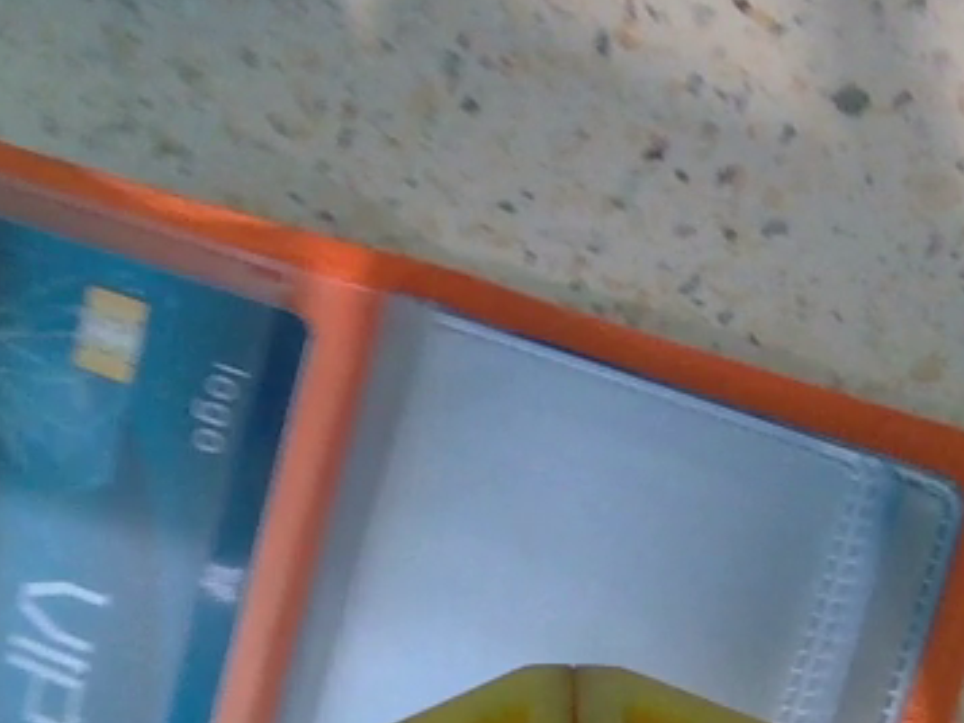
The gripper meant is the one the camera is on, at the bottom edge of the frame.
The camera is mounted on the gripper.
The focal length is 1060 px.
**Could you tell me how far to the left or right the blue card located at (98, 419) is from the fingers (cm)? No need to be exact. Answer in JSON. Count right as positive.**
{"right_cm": -6}

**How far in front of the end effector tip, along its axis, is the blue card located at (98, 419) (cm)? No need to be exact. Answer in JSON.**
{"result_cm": 5}

